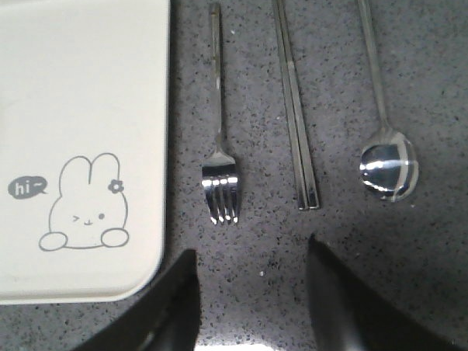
find the forward offset of the spoon near (389, 168) from the fingertips along the approach axis
Roughly is fine. -> About 6 inches.
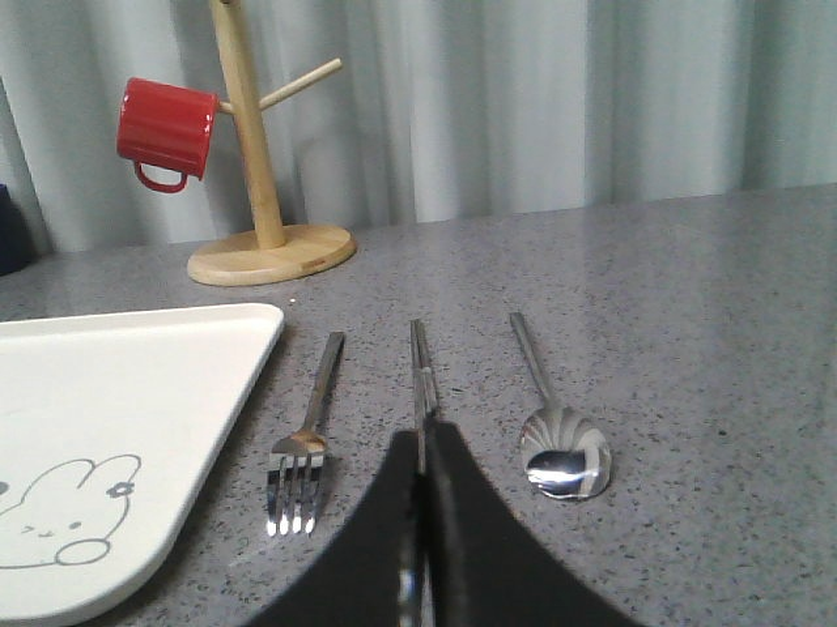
find the forward offset of the slim handle near (515, 319) from the fingertips along the approach axis
Roughly is fine. -> About 11 inches.
